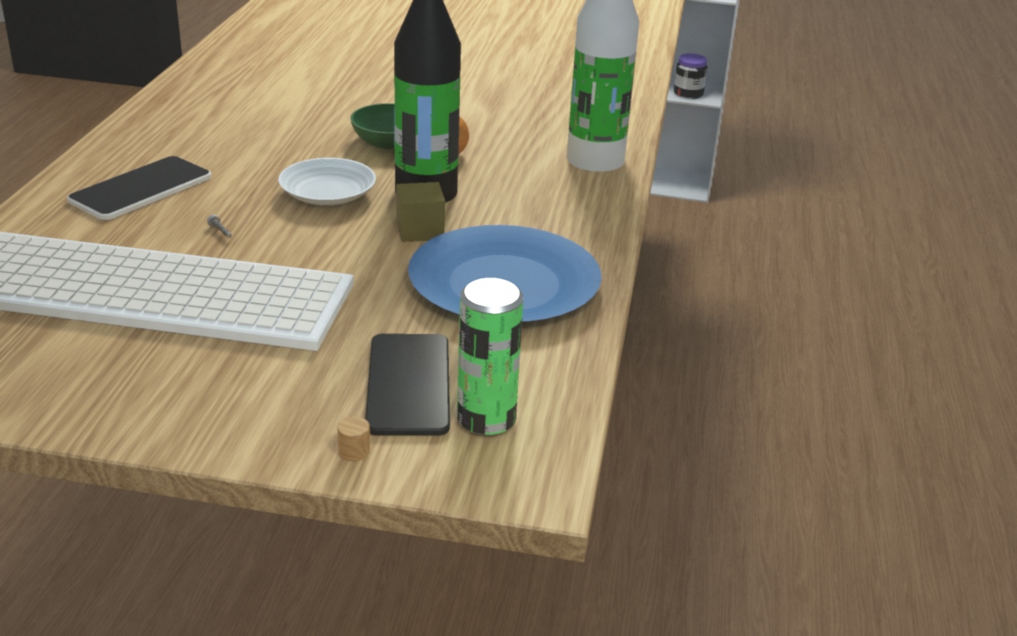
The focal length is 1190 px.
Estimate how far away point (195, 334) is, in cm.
115.5
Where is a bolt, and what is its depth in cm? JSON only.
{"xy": [216, 222], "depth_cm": 133.5}
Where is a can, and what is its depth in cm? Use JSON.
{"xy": [489, 356], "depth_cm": 99.5}
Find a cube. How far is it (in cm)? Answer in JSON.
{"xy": [419, 211], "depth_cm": 132.0}
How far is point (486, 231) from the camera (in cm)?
133.3
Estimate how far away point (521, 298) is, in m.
0.991
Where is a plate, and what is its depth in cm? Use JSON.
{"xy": [512, 258], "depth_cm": 130.8}
